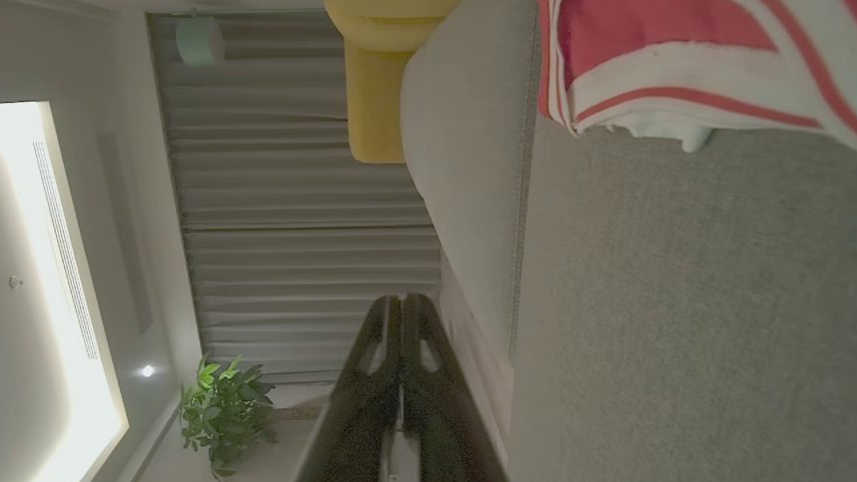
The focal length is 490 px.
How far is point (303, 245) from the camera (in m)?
3.87
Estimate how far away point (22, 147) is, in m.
2.55
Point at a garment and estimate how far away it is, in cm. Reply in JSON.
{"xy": [771, 0], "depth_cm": 10.8}
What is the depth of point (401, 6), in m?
1.23
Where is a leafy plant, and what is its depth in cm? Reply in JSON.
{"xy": [225, 404], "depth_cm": 337.0}
